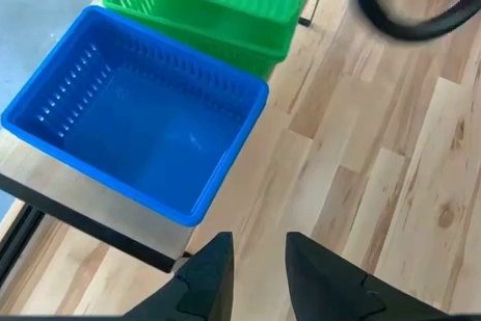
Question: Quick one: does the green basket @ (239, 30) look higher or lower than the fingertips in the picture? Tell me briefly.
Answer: In the picture, the green basket @ (239, 30) appears higher than the fingertips.

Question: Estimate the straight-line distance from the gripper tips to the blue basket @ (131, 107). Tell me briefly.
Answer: Around 229 mm to the blue basket @ (131, 107).

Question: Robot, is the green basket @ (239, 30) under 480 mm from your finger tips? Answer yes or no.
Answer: yes

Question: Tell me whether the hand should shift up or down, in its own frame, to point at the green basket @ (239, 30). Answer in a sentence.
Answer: The gripper should go up.

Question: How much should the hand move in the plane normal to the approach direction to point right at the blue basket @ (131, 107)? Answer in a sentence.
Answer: It's 101 mm left and 23 mm up.

